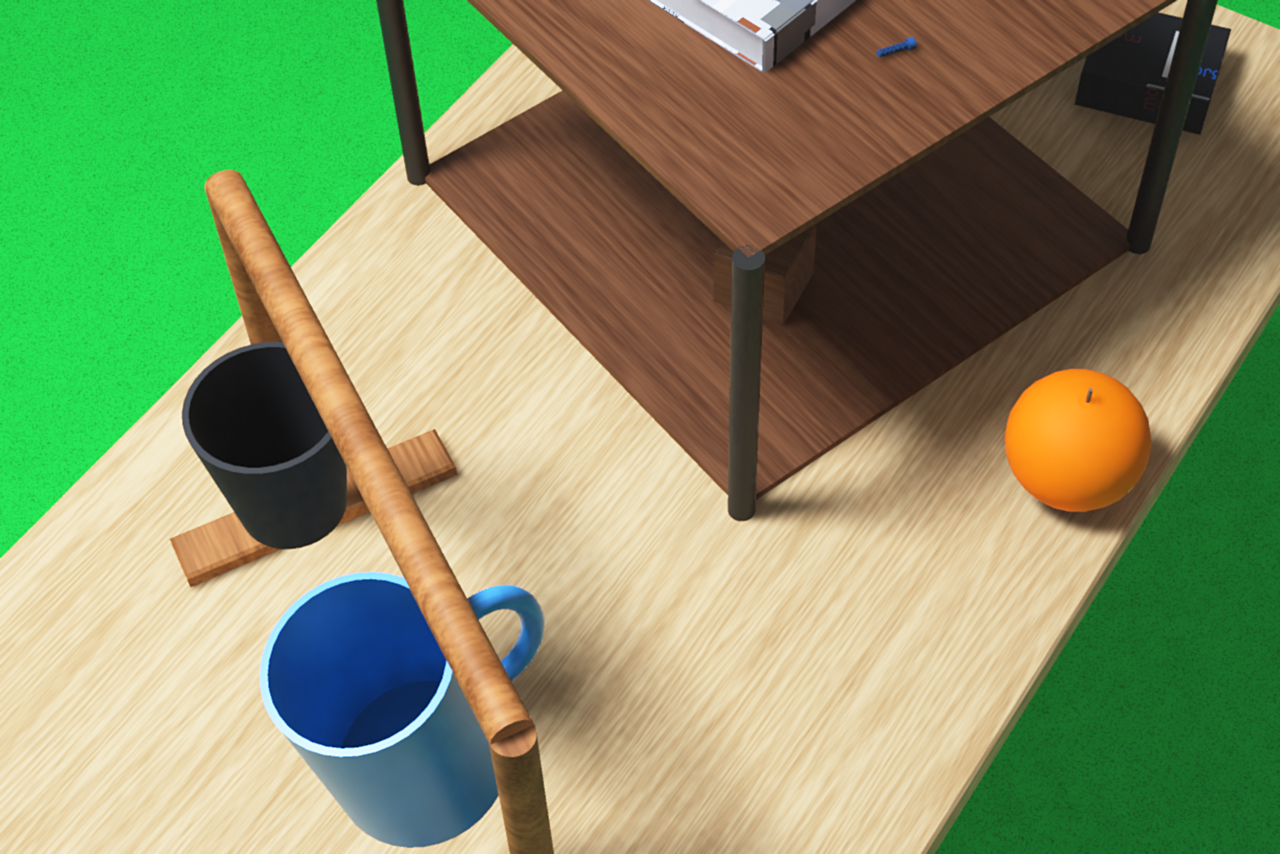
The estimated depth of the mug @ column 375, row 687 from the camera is 88 centimeters.
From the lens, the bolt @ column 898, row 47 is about 103 centimeters away.
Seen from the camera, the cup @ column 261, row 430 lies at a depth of 92 centimeters.
